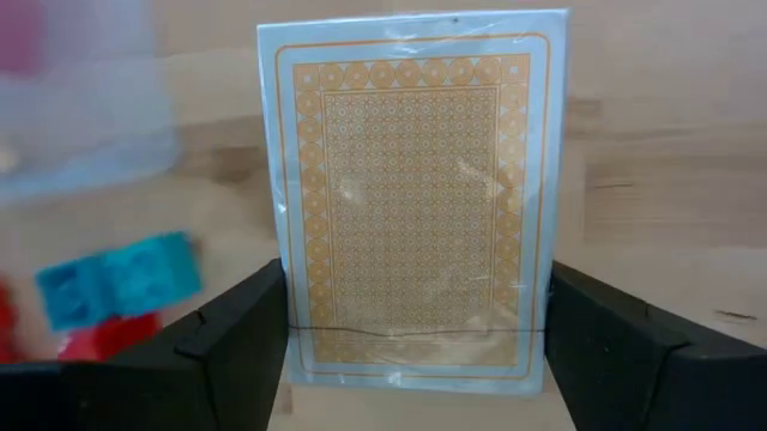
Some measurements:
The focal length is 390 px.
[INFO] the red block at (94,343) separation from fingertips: 16.5 cm
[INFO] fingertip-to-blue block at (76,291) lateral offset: left: 16.1 cm
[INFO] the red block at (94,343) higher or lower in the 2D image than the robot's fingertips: lower
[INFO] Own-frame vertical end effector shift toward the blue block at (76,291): down
